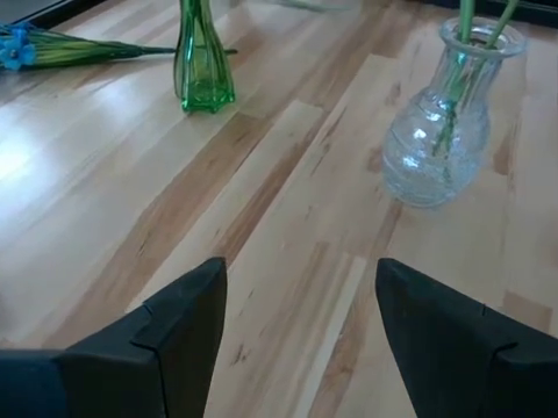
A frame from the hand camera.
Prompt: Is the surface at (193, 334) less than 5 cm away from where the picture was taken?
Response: no

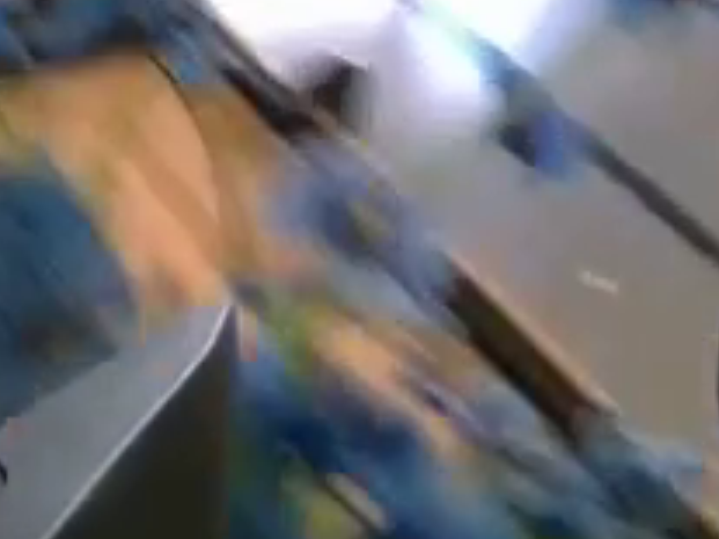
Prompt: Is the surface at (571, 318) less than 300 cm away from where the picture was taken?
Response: yes

